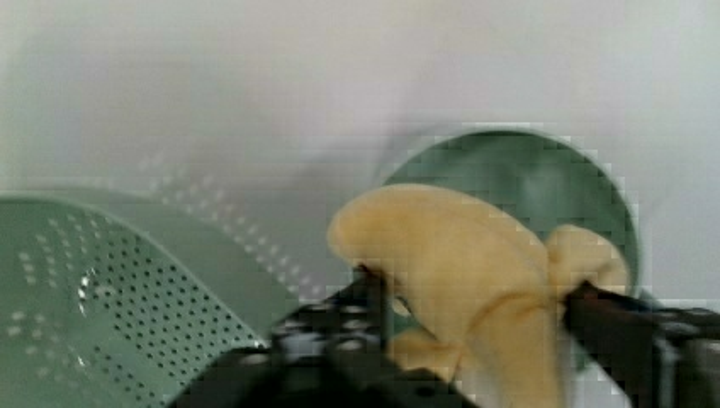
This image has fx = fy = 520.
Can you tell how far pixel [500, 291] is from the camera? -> Approximately 0.155 meters.
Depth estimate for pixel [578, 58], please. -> Approximately 0.288 meters.
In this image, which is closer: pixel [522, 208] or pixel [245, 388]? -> Pixel [245, 388].
